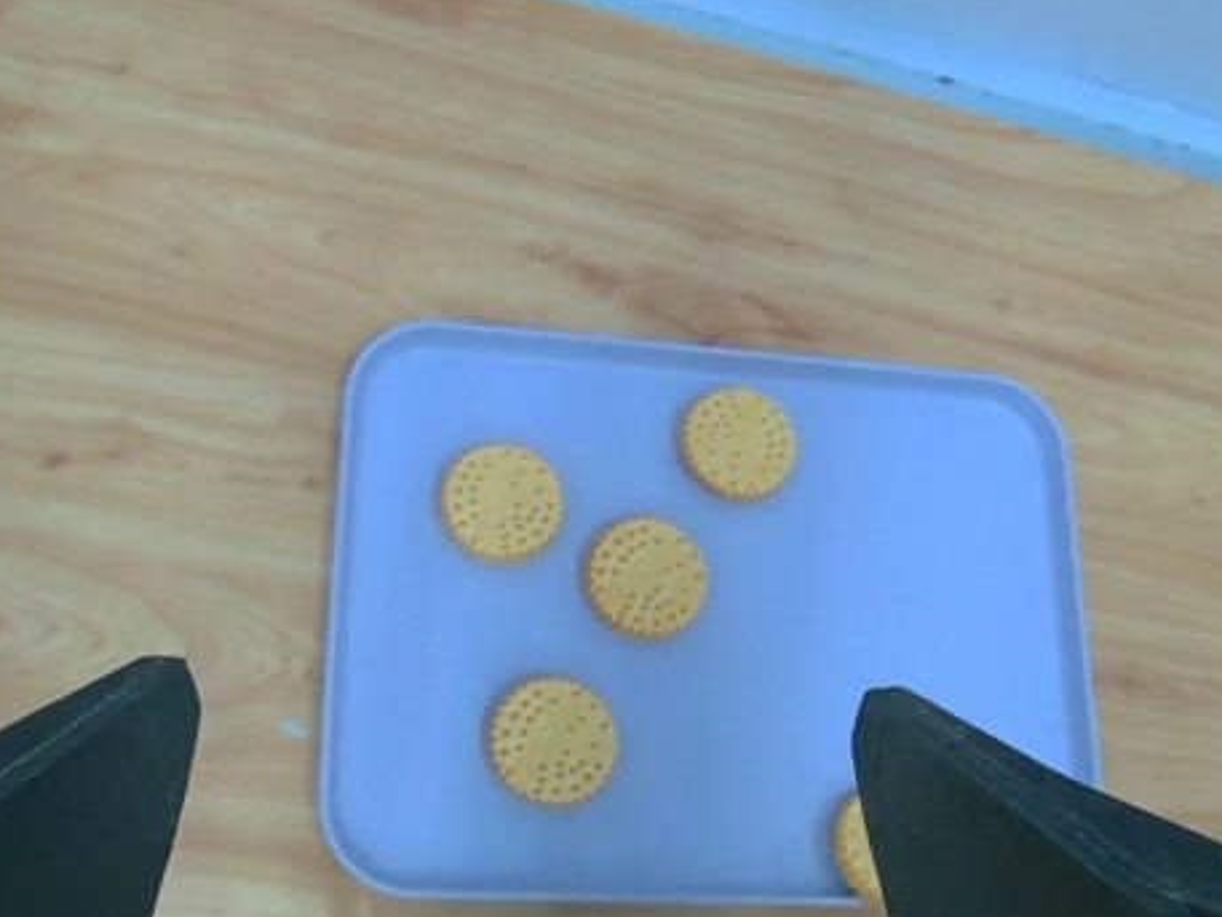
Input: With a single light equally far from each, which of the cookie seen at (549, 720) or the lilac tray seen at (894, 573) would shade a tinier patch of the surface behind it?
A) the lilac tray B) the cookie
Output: B
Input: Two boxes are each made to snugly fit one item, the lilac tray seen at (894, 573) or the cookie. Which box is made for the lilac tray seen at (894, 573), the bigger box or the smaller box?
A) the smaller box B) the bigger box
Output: B
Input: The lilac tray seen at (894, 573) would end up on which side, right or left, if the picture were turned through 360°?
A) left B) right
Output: B
